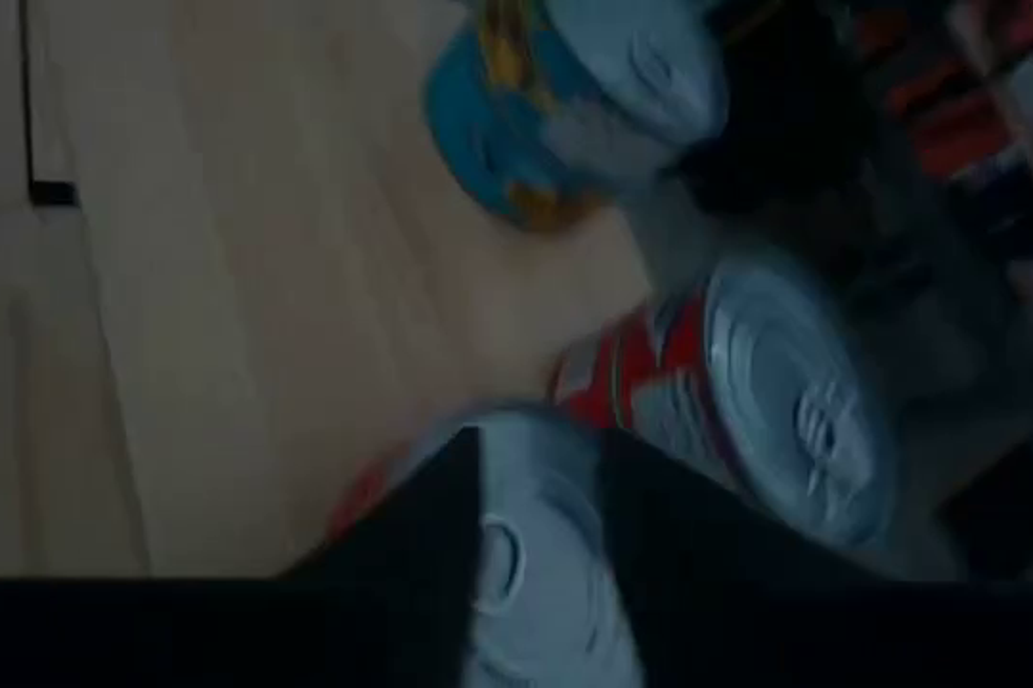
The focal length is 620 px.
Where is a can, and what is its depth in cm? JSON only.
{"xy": [722, 373], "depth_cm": 15.1}
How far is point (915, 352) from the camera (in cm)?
210.7
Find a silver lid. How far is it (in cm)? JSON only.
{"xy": [798, 409], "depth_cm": 16.3}
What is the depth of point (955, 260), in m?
1.968
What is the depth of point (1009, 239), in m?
1.902
